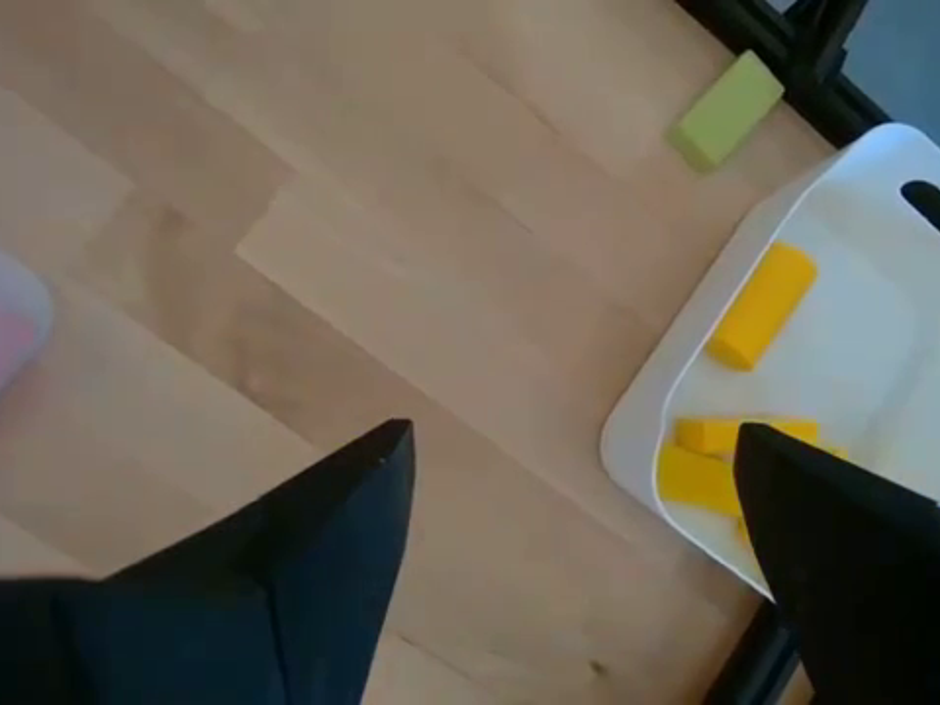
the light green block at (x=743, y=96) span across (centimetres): 3.0
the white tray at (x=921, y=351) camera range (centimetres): 34.2
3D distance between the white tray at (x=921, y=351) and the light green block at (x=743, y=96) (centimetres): 16.8
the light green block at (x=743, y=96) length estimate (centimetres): 6.5
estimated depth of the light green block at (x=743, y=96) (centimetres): 32.7
